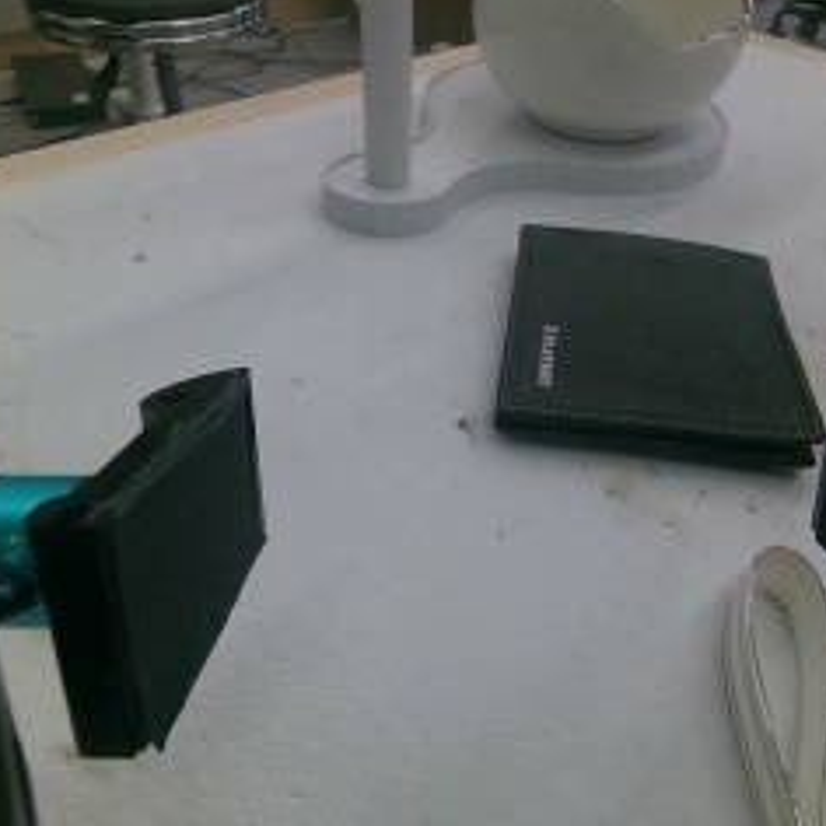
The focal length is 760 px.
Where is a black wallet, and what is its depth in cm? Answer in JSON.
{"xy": [652, 344], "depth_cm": 25.6}
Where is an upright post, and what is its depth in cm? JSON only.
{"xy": [383, 82], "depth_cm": 30.4}
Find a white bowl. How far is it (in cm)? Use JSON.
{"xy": [610, 50], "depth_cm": 33.1}
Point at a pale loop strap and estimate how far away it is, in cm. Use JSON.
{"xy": [785, 677], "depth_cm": 18.2}
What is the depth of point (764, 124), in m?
0.46
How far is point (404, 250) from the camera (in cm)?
31.9
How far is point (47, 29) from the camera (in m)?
0.98
